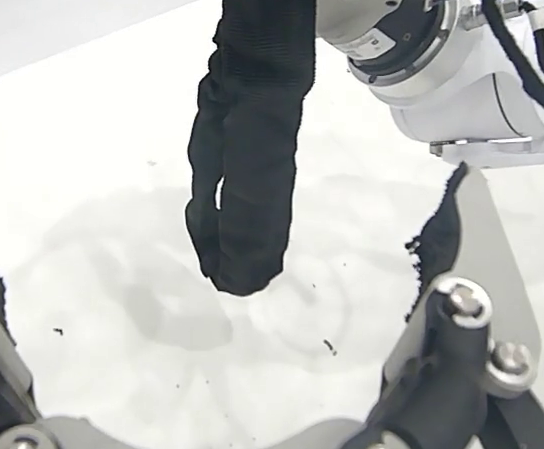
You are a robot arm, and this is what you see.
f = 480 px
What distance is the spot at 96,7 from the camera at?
1683 millimetres.
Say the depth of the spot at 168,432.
287 millimetres.
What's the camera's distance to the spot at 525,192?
560 millimetres.
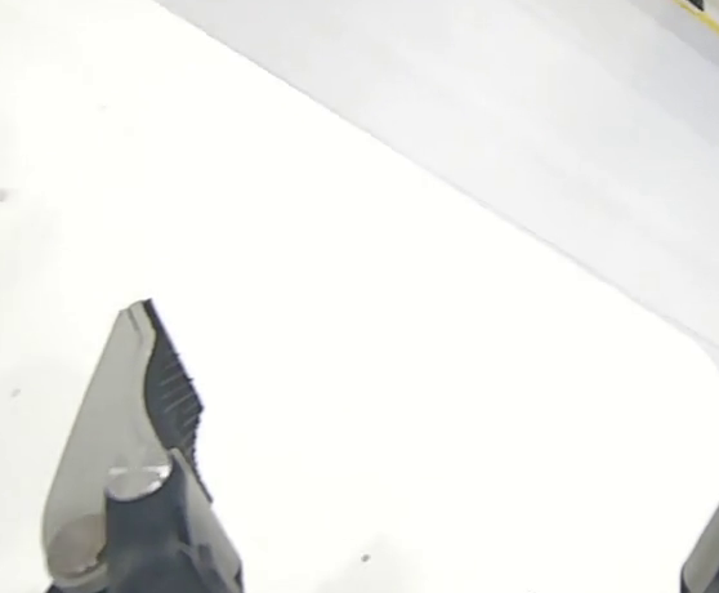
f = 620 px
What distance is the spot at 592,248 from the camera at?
1413 millimetres.
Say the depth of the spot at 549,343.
406 millimetres.
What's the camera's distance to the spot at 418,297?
391 millimetres.
